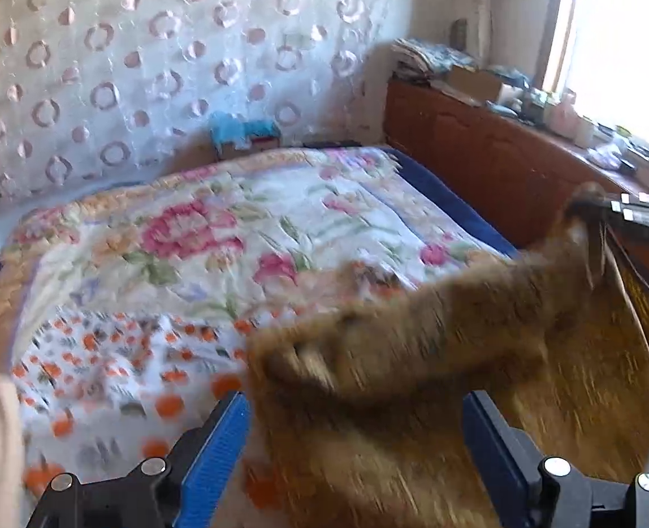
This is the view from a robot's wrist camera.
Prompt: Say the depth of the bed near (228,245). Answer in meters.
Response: 0.793m

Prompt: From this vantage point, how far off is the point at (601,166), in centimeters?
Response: 98.5cm

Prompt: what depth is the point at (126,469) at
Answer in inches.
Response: 6.4in

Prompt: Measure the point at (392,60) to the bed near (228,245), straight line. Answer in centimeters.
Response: 164.7cm

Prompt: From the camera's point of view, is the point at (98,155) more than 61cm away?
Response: Yes

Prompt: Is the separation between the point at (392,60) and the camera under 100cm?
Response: No

